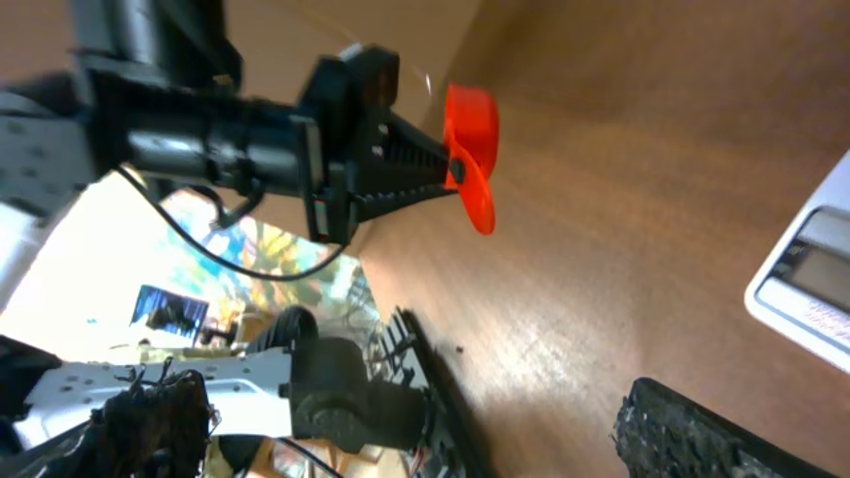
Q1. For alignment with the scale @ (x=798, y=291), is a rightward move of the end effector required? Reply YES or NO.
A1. YES

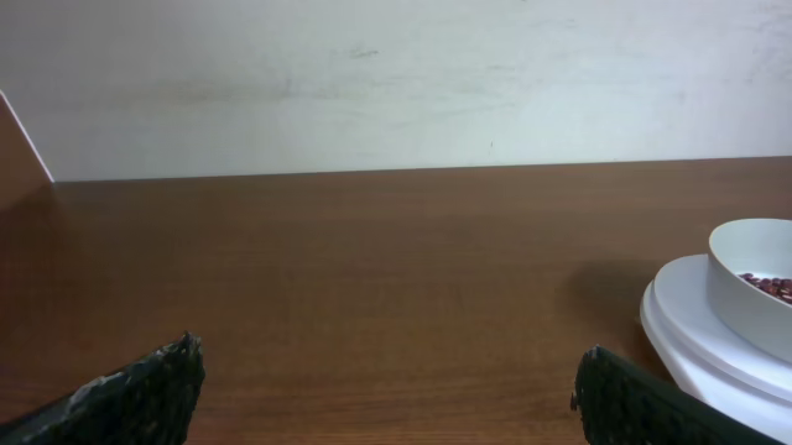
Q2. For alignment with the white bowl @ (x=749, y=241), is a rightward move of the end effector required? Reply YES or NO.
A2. YES

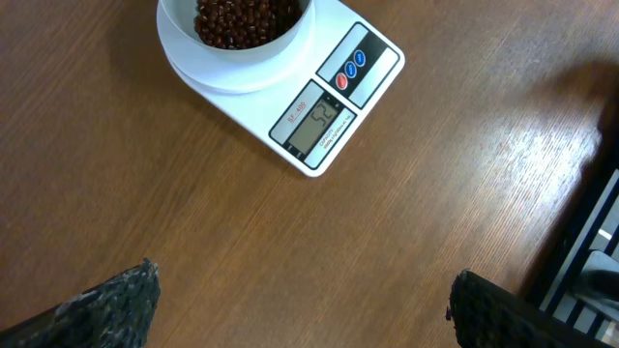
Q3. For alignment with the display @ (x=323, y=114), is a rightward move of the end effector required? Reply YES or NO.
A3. YES

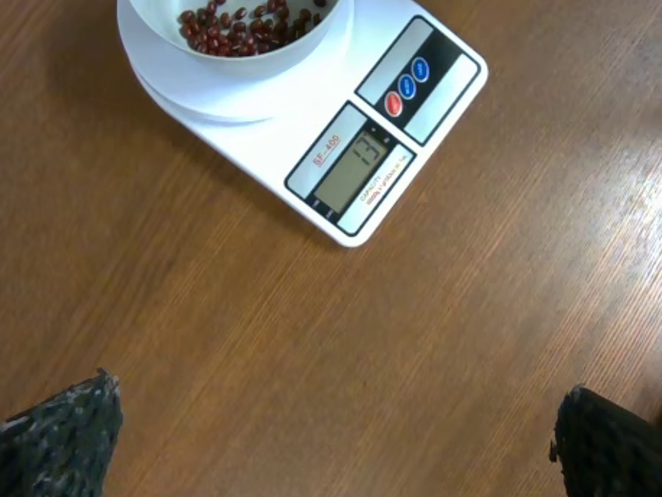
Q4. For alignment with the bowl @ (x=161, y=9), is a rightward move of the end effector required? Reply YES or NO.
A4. NO

